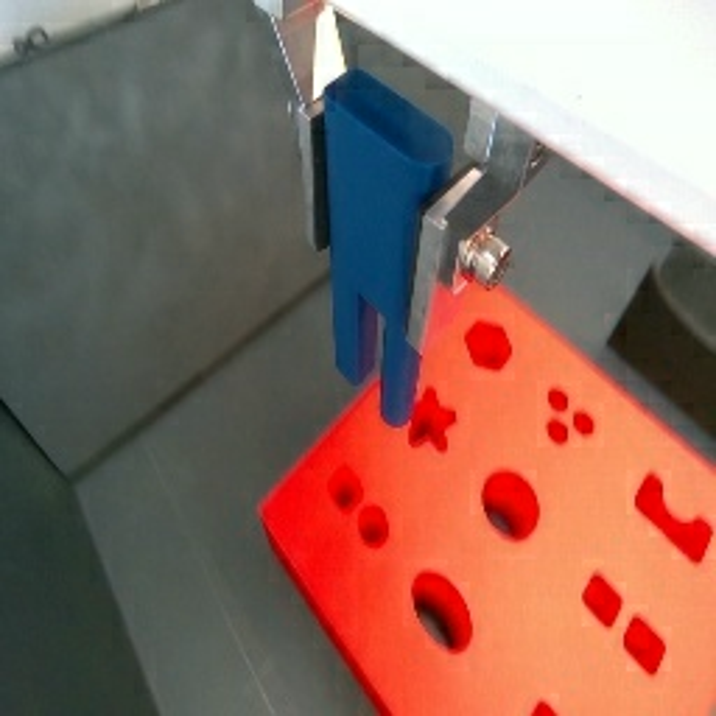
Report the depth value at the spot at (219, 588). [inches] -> Estimated at 11.9in.
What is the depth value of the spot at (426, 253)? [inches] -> Estimated at 4.5in.
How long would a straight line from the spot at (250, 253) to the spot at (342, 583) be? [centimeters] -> Close to 23.1cm.
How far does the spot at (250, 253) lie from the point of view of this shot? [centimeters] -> Maybe 38.8cm.
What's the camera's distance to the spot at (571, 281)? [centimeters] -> It's 43.2cm away.
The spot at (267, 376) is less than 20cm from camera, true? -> no
